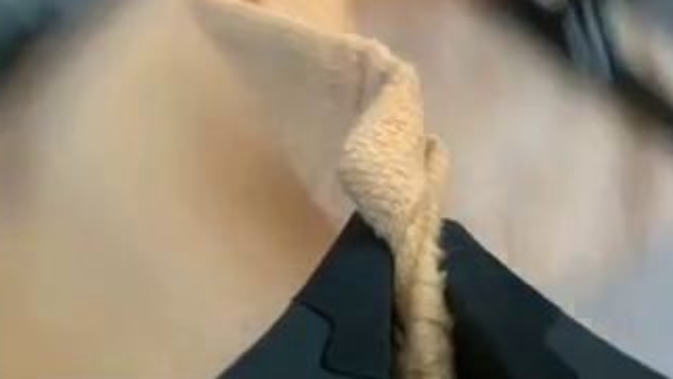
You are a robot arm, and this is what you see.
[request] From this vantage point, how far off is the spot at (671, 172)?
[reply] About 78.3 cm
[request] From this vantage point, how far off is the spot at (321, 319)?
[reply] About 7.3 cm
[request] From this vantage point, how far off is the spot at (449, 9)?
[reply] About 73.7 cm
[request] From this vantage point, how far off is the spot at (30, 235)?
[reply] About 44.0 cm
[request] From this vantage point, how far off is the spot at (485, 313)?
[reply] About 7.5 cm
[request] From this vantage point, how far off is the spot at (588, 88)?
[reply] About 78.3 cm
